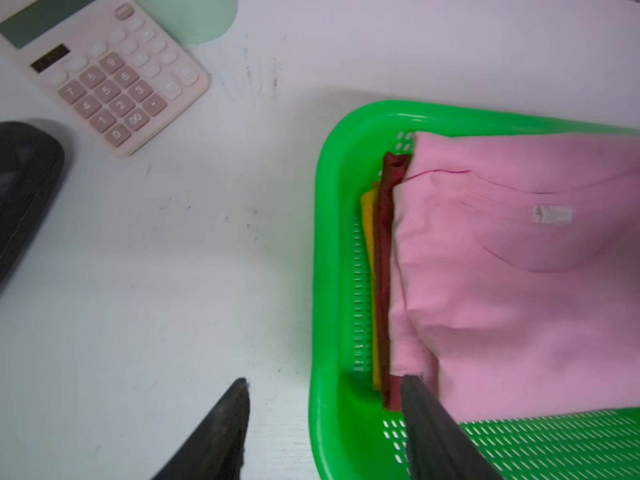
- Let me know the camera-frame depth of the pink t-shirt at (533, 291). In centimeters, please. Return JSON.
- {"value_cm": 21.6}
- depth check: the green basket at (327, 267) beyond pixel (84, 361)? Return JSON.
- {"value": false}
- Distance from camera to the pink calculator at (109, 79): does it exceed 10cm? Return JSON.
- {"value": true}
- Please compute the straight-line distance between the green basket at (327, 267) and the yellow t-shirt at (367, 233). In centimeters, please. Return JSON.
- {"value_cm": 9.3}
